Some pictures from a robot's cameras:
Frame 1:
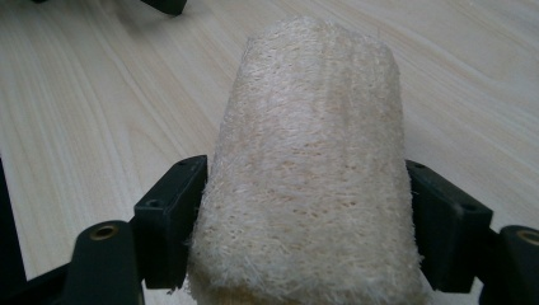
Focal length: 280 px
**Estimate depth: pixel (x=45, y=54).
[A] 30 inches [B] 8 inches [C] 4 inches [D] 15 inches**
B

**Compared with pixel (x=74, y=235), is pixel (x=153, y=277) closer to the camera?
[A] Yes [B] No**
A

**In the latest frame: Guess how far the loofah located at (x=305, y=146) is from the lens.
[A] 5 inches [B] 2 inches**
B

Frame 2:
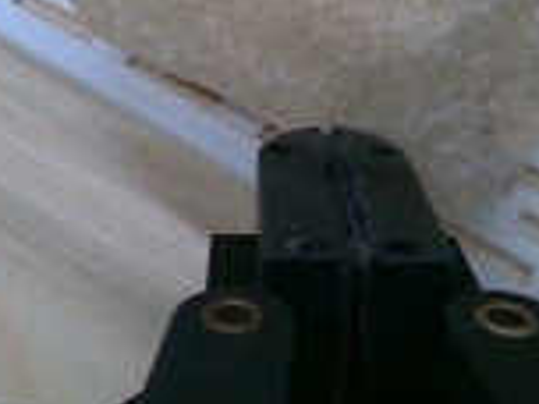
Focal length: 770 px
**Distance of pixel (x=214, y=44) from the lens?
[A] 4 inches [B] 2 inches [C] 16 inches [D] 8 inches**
A

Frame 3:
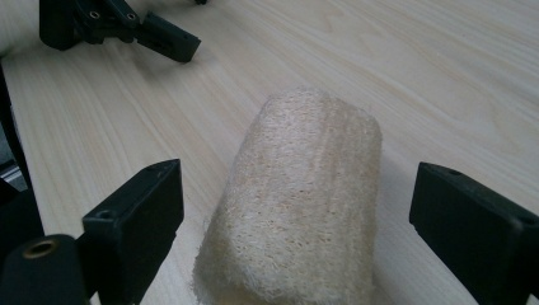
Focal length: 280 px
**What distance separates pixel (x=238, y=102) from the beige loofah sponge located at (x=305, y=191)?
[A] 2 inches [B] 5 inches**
B

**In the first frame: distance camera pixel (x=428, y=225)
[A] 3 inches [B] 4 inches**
A

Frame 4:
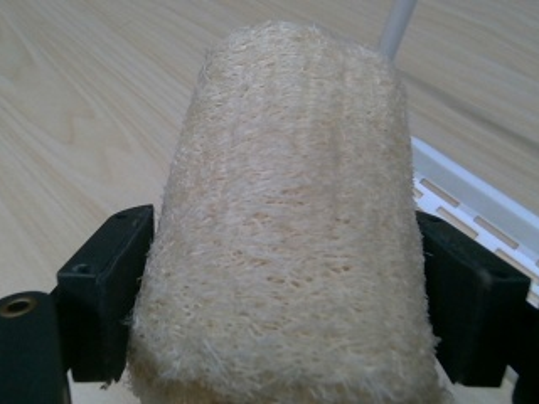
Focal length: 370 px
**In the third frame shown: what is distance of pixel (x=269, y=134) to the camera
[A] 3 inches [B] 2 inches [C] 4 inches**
C

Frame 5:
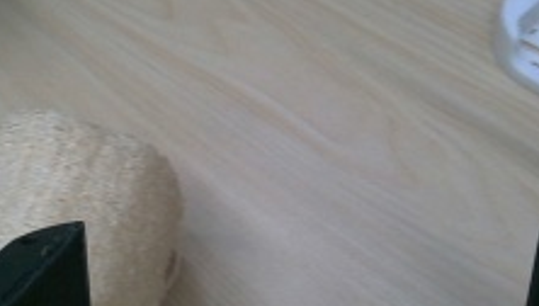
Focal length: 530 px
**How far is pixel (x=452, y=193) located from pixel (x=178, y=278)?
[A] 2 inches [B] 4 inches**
B

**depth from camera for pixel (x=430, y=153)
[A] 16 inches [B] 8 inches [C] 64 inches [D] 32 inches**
B

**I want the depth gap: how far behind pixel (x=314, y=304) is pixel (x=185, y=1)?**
4 inches.

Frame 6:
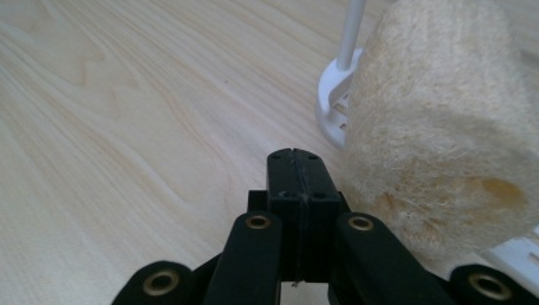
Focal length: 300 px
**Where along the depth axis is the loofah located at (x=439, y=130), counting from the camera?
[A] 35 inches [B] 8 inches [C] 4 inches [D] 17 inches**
C

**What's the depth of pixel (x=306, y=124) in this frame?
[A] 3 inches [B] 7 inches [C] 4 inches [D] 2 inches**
B

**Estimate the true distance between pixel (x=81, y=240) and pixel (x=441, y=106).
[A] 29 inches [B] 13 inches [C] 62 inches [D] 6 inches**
D

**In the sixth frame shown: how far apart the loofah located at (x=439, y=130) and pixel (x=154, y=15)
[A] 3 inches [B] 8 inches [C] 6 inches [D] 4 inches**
B

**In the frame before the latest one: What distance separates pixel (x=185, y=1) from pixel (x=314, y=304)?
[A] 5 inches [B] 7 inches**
B

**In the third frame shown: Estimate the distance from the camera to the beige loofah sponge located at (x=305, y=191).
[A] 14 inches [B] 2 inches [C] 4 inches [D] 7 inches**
C

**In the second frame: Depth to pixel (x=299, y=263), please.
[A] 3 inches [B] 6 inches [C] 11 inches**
A

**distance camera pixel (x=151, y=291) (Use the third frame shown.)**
5 inches.

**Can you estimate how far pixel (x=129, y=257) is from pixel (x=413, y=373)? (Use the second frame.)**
3 inches.

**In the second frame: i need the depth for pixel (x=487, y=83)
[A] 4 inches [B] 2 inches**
A

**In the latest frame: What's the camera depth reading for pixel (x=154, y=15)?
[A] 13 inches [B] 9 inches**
B

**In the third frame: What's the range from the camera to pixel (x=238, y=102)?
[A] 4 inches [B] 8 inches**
B

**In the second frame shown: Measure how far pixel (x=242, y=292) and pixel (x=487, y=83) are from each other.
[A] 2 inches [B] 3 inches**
A

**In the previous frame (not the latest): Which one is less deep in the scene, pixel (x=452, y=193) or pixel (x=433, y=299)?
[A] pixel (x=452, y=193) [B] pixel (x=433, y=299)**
B

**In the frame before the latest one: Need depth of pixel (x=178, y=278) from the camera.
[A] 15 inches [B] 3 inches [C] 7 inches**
C

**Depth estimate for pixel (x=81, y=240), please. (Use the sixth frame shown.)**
5 inches.

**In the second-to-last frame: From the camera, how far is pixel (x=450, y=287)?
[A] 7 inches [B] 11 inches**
A

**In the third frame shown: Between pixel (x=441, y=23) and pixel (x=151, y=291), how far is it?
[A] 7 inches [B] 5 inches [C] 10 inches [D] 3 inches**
C

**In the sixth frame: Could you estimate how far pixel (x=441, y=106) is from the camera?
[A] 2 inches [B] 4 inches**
B

